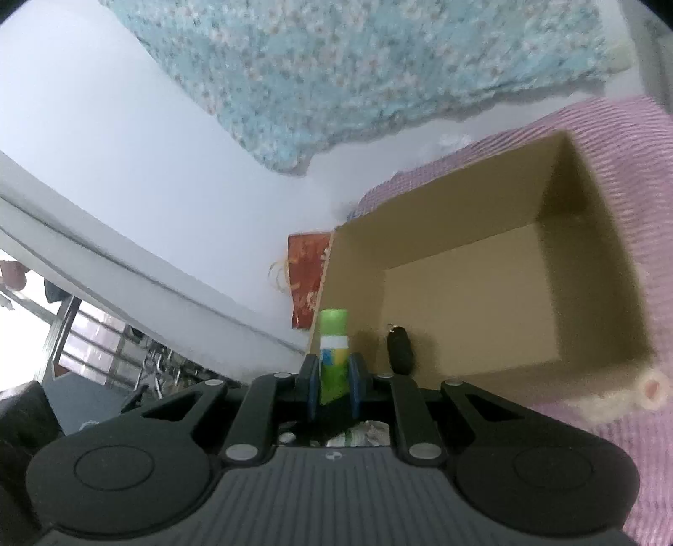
Input: Give me the range from the camera to pixel column 313, row 116. Round it. Tell me briefly.
Output: 35in, roughly.
Input: I want to know how far pixel column 491, row 60 is from the camera. Round it. Tell me briefly.
Output: Pixel column 491, row 60 sits about 22in away.
Input: Give me the range from the camera to pixel column 161, row 292. Round it. Tell me briefly.
Output: It's 35in away.
Input: What's the camera depth reading for pixel column 280, row 244? Round it. Tell me briefly.
Output: That's 41in.
Input: how far is pixel column 491, row 60 from pixel column 161, row 292 in real life
Round it. Tell me briefly.
Output: Around 47in, point to point.
Input: Out of pixel column 301, row 397 and pixel column 266, row 104, which is closer in? Tell me briefly.
Output: Pixel column 301, row 397, I think.
Input: Does pixel column 465, row 418 sit beyond the 1in mark from the camera?
Output: yes
